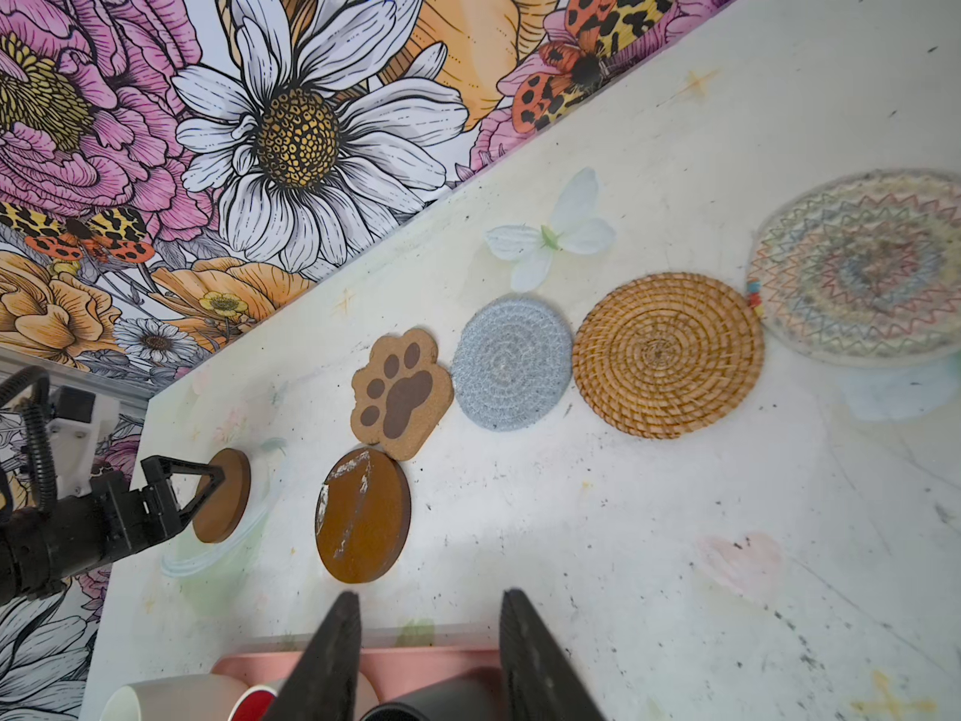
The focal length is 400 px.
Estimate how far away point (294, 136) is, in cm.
39.8
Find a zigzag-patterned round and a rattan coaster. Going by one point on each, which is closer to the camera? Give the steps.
Zigzag-patterned round: at (882, 274), depth ≈ 21.2 cm
Rattan coaster: at (670, 343), depth ≈ 26.0 cm
Comparison: 21.2 < 26.0
Answer: zigzag-patterned round
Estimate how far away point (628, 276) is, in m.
0.295
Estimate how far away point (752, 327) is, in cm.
23.7
